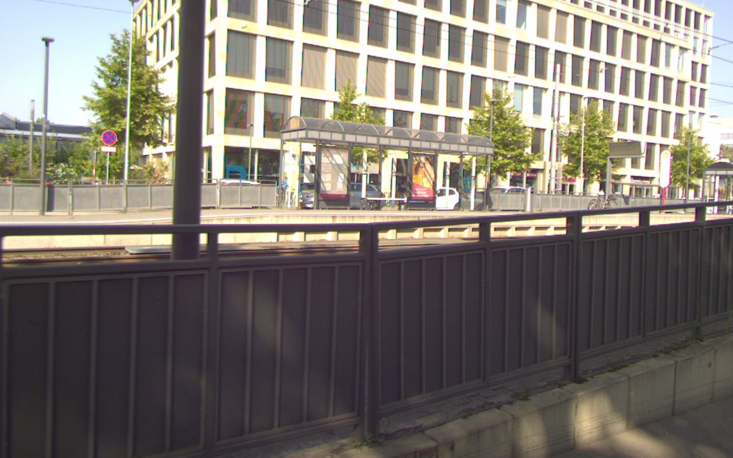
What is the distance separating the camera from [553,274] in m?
3.20

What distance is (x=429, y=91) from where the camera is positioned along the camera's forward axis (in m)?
45.0

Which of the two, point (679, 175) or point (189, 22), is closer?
point (189, 22)

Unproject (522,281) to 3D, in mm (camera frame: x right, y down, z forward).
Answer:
(843, 273, 3024)

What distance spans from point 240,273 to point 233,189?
12.4 metres

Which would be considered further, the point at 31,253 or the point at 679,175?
the point at 679,175

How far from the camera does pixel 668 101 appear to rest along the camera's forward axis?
6490 cm

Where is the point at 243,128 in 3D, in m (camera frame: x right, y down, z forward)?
(-8.39, -6.55, 36.23)

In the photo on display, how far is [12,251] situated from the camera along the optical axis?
977 centimetres

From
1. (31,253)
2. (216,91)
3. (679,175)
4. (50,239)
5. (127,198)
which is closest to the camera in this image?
(31,253)

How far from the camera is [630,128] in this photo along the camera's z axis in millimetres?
61240

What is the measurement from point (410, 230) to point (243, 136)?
22707mm

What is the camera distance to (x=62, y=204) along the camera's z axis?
48.5ft

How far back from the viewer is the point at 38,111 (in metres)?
14.0

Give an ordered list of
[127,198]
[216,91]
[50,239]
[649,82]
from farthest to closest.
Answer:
[649,82] → [216,91] → [127,198] → [50,239]

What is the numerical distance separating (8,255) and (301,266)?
5756mm

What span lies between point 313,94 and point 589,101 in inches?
948

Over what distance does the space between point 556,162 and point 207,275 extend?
43.1 meters

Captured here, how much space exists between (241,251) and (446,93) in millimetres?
46272

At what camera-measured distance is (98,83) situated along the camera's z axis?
25.5m

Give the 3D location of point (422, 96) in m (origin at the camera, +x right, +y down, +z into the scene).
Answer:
(4.64, -10.55, 45.00)

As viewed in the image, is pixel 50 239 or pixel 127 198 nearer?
pixel 50 239

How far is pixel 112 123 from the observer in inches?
961
